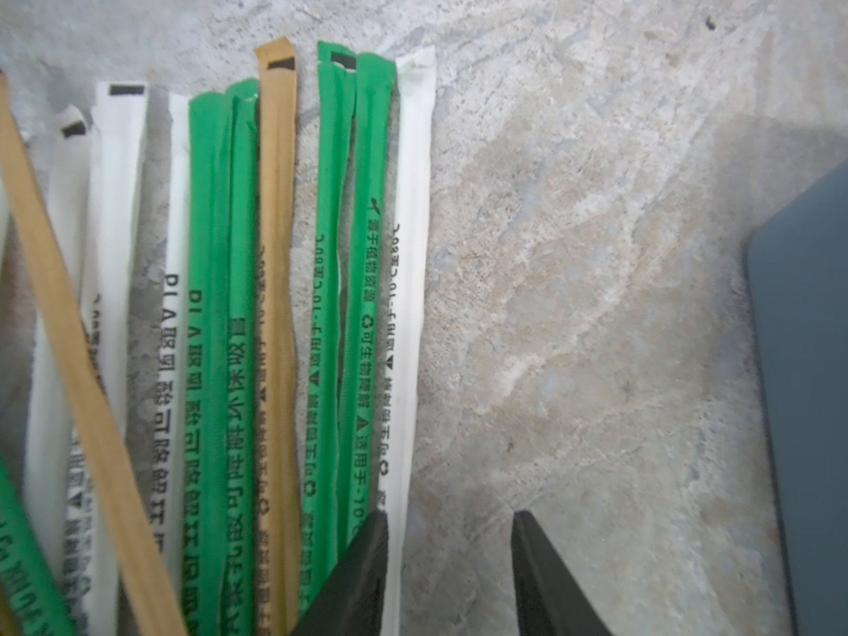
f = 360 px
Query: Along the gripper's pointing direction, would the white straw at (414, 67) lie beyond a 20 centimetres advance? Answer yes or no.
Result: No.
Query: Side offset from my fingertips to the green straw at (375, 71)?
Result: 3 centimetres left.
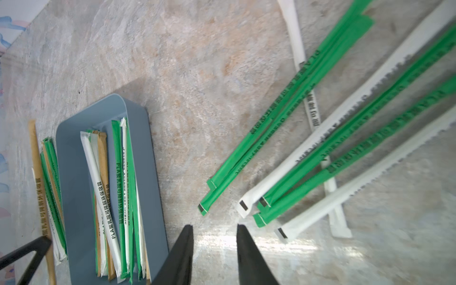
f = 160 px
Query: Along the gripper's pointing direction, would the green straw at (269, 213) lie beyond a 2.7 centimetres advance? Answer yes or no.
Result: Yes.
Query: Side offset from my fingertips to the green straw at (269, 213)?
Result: 5 centimetres right.
